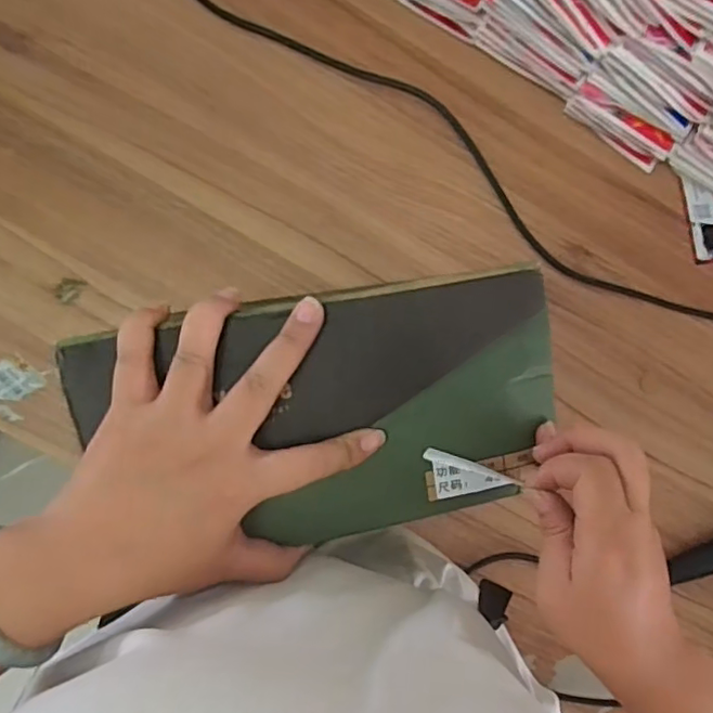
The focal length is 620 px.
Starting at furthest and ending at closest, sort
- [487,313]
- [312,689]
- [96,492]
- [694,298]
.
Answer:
[694,298]
[487,313]
[96,492]
[312,689]

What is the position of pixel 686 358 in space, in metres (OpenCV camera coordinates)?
(0.383, 0.005, 0.681)

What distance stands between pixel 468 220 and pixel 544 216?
85 millimetres

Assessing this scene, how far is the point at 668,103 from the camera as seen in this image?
2.163 ft

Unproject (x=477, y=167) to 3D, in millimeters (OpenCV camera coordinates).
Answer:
(139, -194, 717)

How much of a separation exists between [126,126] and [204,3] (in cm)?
15.8

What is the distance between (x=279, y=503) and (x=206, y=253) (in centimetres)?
42.4

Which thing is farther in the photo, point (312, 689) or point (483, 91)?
point (483, 91)

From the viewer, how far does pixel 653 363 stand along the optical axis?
2.216 feet

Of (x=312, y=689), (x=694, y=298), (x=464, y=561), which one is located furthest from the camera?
(x=694, y=298)

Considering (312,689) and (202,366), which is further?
(202,366)

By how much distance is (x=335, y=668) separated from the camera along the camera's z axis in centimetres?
23.3

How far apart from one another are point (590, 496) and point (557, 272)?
0.469 metres

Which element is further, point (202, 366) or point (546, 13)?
point (546, 13)

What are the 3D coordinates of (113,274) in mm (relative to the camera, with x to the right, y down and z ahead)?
(-231, -67, 692)

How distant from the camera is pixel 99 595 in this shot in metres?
0.281

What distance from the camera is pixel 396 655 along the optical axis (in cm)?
25.3

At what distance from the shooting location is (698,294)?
2.280ft

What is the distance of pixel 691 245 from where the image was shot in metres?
0.708

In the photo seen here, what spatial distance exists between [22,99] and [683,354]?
2.364 ft

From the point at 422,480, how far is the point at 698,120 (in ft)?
1.765

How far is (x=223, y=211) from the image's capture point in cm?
70.5

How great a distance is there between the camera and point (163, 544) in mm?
291
